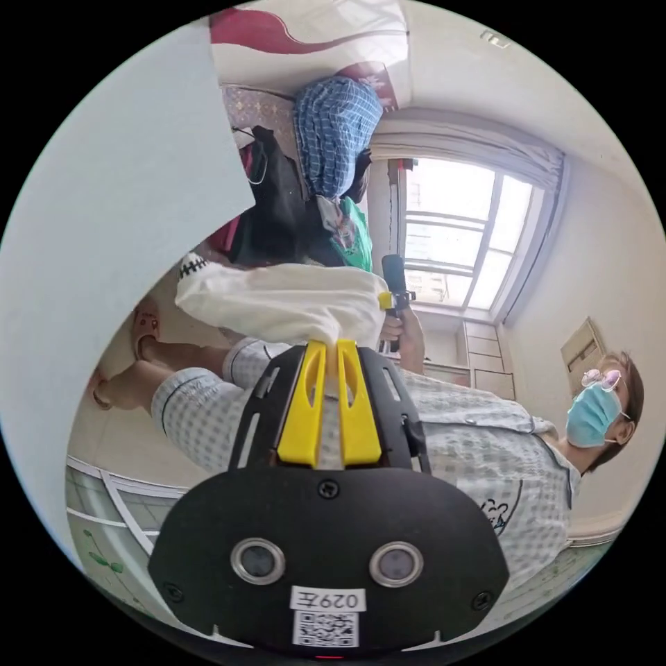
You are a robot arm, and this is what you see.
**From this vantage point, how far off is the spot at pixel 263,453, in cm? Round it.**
Somewhere near 6cm.

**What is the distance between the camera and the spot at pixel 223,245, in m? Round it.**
It's roughly 0.58m from the lens.

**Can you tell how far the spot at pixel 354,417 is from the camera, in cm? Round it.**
Roughly 7cm from the viewpoint.

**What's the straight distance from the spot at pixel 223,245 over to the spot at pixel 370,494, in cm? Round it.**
I get 77cm.

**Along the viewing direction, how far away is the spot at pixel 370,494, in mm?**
About 44mm from the camera.

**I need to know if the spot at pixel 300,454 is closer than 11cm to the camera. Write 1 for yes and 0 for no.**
1

